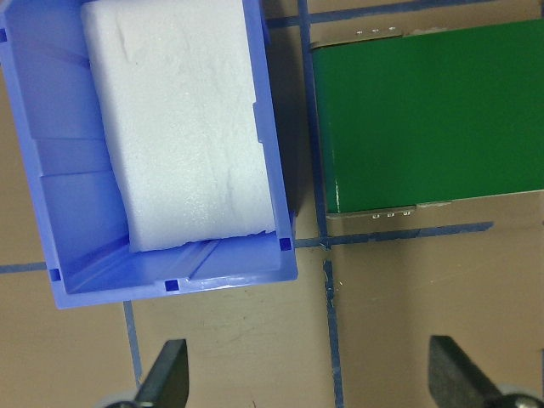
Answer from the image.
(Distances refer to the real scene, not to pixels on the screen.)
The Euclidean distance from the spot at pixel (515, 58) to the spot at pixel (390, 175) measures 145mm.
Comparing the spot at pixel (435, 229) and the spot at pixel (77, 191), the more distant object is the spot at pixel (435, 229).
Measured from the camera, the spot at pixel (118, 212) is 416mm away.
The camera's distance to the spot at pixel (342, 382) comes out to 468mm.
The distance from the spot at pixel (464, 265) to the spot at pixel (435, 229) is 54mm.
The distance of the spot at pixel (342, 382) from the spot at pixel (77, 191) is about 359mm.
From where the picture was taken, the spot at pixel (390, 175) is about 357mm away.
